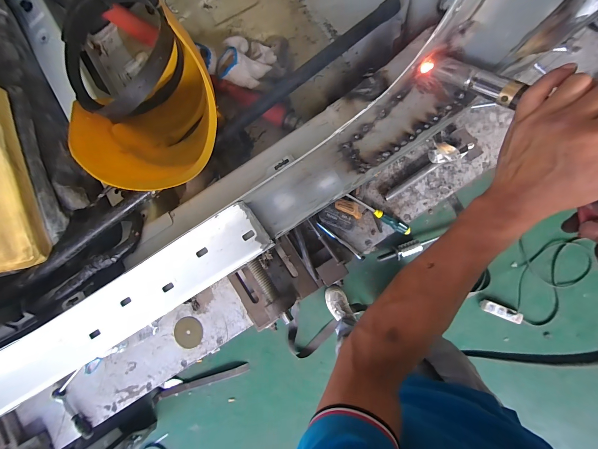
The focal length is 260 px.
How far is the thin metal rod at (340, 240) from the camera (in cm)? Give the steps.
Edges: (316, 222), (363, 259)
Real span ≈ 19.3 cm
Span in the image = √((363 − 316)² + (259 − 222)²) = 60 px
Depth = focal length × real span / span in the image = 260 × 19.3 / 60 = 83.6 cm
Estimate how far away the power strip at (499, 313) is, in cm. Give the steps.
Edges: (479, 303), (523, 320)
Real span ≈ 22.2 cm
Span in the image = √((523 − 479)² + (320 − 303)²) = 47 px
Depth = focal length × real span / span in the image = 260 × 22.2 / 47 = 122.8 cm
